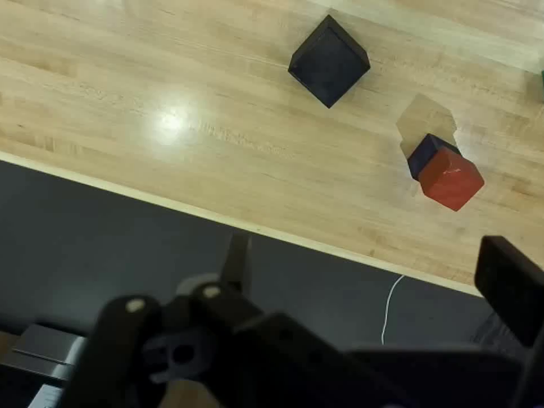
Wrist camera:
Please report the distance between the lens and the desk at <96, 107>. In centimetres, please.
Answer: 60.7 cm
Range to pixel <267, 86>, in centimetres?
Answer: 55.2 cm
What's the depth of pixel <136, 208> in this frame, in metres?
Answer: 1.866 m
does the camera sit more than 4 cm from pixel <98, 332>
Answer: yes
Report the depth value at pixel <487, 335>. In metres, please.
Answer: 1.930 m
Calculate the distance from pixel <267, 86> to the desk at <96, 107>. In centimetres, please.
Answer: 25.3 cm
